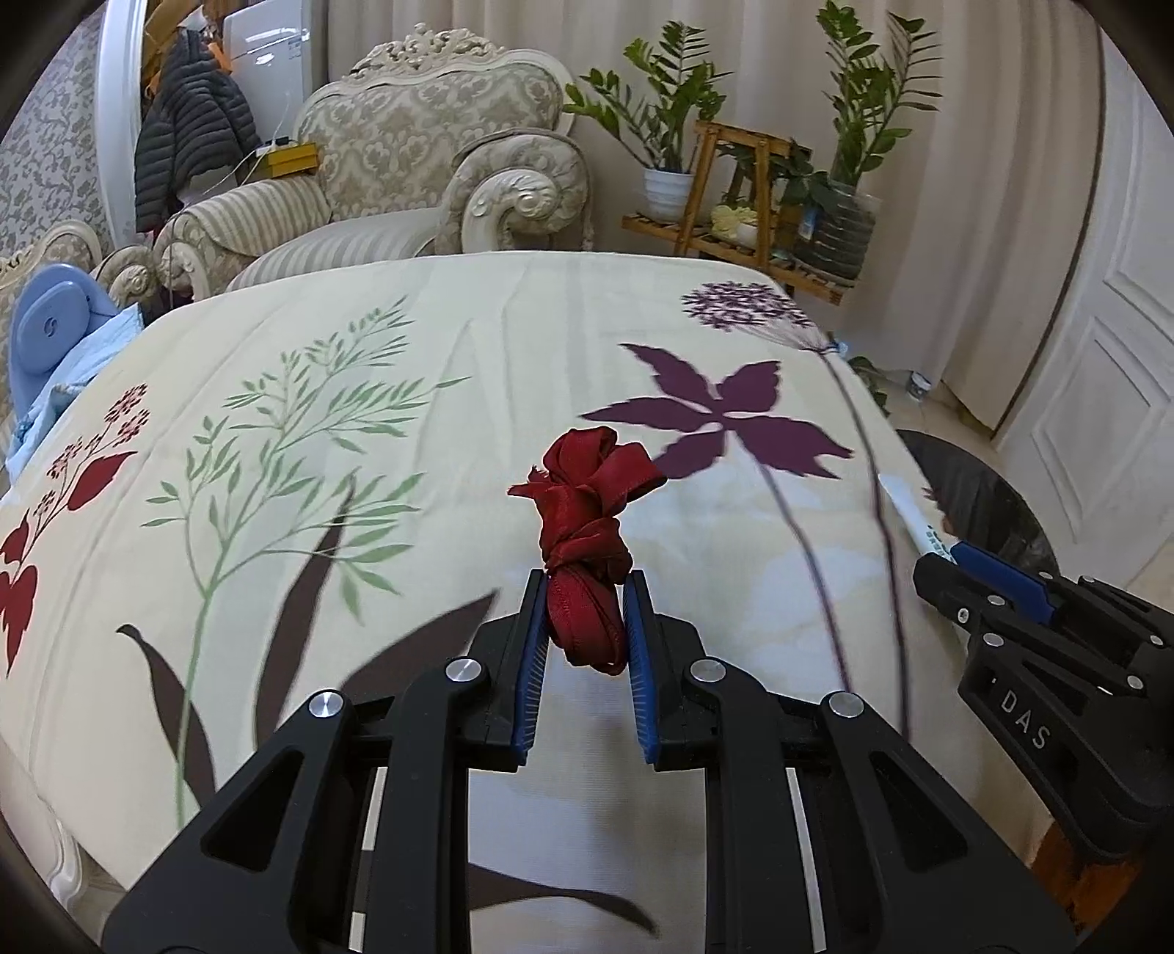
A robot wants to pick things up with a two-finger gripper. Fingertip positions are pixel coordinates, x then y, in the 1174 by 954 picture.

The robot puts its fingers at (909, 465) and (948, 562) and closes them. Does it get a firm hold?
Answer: No

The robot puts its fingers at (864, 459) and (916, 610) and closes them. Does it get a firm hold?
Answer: Yes

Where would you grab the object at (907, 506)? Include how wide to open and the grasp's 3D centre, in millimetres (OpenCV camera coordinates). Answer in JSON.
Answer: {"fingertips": [[864, 459], [934, 603]], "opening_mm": 86, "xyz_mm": [143, 24, 173]}

